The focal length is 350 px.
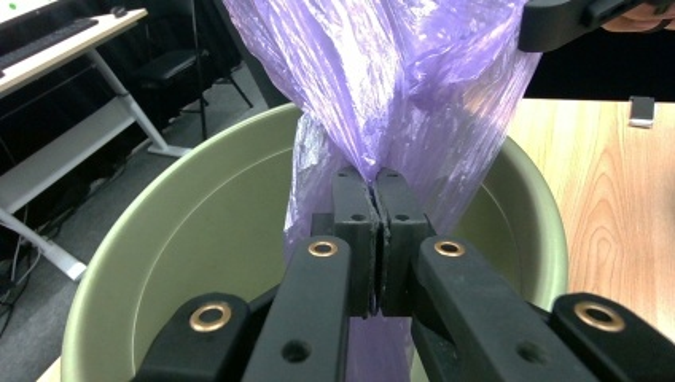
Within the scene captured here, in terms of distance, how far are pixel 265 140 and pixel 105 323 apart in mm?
142

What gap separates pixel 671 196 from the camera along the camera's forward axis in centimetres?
33.1

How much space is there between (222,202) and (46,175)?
1836 mm

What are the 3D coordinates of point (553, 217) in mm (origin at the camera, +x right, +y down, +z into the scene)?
(78, 9, 125)

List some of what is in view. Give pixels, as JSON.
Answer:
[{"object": "film", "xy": [397, 88]}]

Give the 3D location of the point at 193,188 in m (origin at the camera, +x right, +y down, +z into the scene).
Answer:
(-0.095, -0.002, 0.228)

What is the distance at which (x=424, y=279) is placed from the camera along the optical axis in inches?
2.88

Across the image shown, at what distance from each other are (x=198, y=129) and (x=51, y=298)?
113.0 centimetres

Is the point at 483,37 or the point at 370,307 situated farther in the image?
the point at 483,37

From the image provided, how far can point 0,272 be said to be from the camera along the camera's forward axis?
4.945 feet

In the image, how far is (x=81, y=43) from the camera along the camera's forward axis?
1.284 metres

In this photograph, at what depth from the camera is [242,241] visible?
0.839 feet

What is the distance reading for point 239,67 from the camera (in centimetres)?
250.5

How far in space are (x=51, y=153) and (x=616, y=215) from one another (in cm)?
205.3

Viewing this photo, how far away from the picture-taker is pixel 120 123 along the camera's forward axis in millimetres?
1823

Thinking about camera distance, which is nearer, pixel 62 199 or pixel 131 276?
pixel 131 276

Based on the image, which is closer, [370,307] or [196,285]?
[370,307]

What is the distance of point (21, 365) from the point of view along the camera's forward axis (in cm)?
120.6
